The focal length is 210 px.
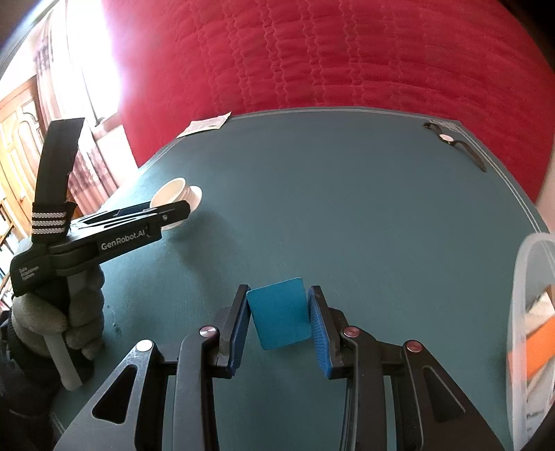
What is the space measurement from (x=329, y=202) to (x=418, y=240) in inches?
3.75

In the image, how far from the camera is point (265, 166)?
0.284 m

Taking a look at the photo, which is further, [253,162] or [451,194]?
[253,162]

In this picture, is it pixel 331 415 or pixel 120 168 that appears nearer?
pixel 331 415

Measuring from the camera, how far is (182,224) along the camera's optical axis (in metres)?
0.229

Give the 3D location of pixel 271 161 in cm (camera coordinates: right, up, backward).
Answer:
(-0.9, 10.6, -29.1)

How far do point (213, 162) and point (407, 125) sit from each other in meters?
0.383

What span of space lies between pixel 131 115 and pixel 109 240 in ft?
2.910

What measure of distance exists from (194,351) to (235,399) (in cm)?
7.3

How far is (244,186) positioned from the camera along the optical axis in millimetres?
257

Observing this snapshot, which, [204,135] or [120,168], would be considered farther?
[120,168]

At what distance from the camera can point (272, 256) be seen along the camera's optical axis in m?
0.176

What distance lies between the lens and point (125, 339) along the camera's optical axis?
138 mm

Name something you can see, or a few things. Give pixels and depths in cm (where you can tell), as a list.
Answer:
- blue block [279, 314]: 10.5 cm
- black-strapped wristwatch [451, 142]: 26.2 cm
- translucent plastic bin [527, 312]

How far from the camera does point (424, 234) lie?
0.160 m

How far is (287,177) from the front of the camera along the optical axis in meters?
0.255

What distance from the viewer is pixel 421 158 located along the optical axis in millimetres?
244

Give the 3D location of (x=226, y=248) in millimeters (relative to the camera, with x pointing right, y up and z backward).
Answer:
(-47, -11, -192)
